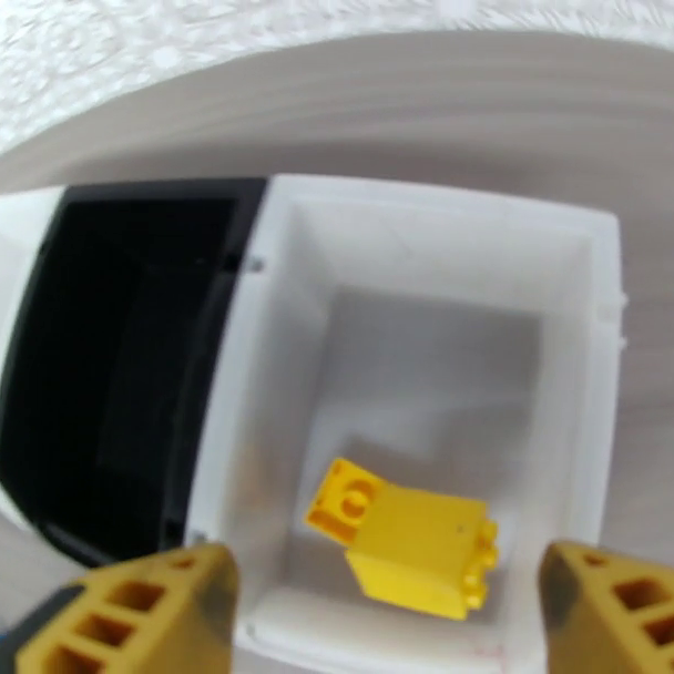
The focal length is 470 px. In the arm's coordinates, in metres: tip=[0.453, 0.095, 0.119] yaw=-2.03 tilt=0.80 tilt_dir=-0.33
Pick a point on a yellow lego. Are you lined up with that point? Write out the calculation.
Yellow lego: pixel (419, 553)
Going straight down, the gripper lands at: (419, 545)
Offset right in the picture ≈ 0.000 m
Offset up in the picture ≈ -0.002 m
Picture right, in the arm's axes = (cos(yaw), sin(yaw)) = (cos(-2.03), sin(-2.03)) = (-0.443, -0.896)
Picture up, in the arm's axes = (-sin(yaw), cos(yaw)) = (0.896, -0.443)
Move = offset right * picture right + offset up * picture up = 0.000 * (-0.443, -0.896) + (-0.002) * (0.896, -0.443) = (-0.002, 0.001) m
Goal = tip + move = (0.453, 0.095) + (-0.002, 0.001) = (0.451, 0.096) m
Length of the move = sqrt((-0.002)^2 + 0.001^2) = 0.002 m
Lined up (within 0.02 m)? 0.002 < 0.02, so yes
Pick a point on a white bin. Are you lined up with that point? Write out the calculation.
White bin: pixel (422, 333)
Going straight down, the gripper lands at: (419, 545)
Offset right in the picture ≈ -0.001 m
Offset up in the picture ≈ 0.089 m
Picture right, in the arm's axes = (cos(yaw), sin(yaw)) = (cos(-2.03), sin(-2.03)) = (-0.443, -0.896)
Picture up, in the arm's axes = (-sin(yaw), cos(yaw)) = (0.896, -0.443)
Move = offset right * picture right + offset up * picture up = -0.001 * (-0.443, -0.896) + 0.089 * (0.896, -0.443) = (0.080, -0.039) m
Goal = tip + move = (0.453, 0.095) + (0.080, -0.039) = (0.533, 0.056) m
Length of the move = sqrt(0.080^2 + (-0.039)^2) = 0.089 m
Lined up (within 0.02 m)? 0.089 >= 0.02, so no
